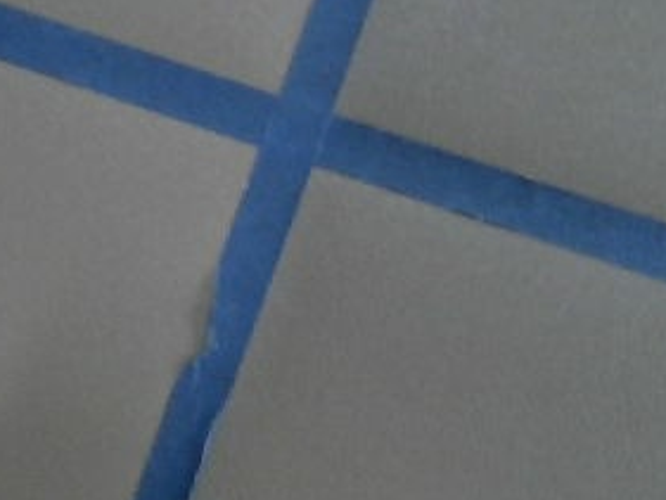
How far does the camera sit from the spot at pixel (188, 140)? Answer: 19.7 cm.
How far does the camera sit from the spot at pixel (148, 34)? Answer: 19.9 cm.
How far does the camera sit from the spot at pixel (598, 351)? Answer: 19.9 cm.
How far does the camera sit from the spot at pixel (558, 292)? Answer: 20.0 cm.
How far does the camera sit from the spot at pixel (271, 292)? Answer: 19.6 cm.
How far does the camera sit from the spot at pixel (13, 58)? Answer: 19.6 cm.
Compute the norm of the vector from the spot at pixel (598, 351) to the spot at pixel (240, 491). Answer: 6.8 cm.
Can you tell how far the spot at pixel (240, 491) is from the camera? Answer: 19.2 cm.
